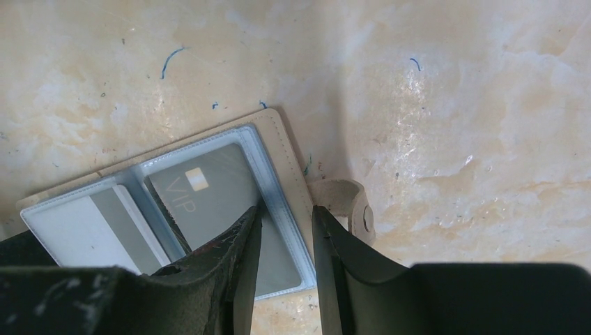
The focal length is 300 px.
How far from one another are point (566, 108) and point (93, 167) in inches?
8.98

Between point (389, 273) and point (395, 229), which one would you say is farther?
point (395, 229)

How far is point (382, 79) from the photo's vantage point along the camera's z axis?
0.129 m

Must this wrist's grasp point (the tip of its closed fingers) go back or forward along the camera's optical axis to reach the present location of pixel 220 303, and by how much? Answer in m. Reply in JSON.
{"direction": "back", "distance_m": 0.082}

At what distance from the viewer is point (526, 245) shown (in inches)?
5.87

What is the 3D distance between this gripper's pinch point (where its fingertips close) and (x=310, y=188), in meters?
0.016

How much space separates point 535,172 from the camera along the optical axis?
0.136 m

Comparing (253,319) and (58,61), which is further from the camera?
(253,319)

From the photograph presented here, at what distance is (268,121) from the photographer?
0.141 metres

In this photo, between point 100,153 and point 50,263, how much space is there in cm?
6.7

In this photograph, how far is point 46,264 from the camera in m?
0.161

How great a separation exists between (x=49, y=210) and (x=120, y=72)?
8.3cm

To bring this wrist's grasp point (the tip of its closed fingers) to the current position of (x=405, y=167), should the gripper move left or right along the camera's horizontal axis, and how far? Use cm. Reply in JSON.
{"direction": "right", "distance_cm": 5.6}

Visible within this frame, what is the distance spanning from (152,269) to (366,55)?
157 millimetres

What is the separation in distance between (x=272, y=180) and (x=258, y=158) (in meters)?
0.013

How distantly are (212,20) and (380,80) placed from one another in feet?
0.252

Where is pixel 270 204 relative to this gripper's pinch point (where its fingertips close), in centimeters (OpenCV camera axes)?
(-0.9, -0.2, 0.7)

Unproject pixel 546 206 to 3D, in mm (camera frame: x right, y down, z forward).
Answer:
(119, 18, 141)

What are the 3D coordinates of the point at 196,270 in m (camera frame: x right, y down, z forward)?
(-0.024, 0.025, 0.073)

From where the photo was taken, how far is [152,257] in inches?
6.55

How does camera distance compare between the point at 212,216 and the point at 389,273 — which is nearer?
the point at 389,273

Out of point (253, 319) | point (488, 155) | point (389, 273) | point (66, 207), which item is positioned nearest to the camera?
point (389, 273)

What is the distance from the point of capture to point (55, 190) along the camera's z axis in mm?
170

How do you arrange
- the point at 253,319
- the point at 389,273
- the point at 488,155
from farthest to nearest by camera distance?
the point at 253,319
the point at 488,155
the point at 389,273

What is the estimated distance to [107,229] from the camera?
0.526 ft

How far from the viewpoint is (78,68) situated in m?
0.143

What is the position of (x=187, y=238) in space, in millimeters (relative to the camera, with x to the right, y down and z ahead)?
(-59, 38, 165)
